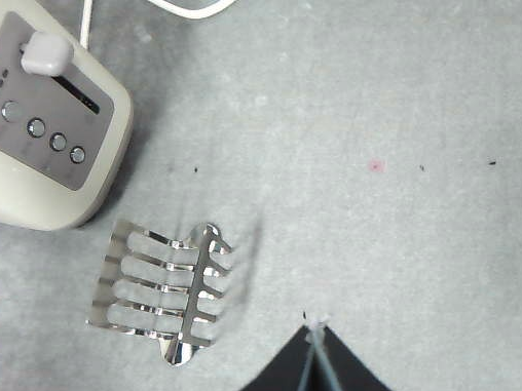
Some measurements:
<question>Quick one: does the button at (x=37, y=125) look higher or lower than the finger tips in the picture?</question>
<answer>Higher.</answer>
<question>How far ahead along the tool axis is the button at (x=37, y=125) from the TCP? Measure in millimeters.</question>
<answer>210 millimeters.</answer>
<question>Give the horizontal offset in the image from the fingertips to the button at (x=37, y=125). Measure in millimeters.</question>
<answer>Left: 194 millimeters.</answer>
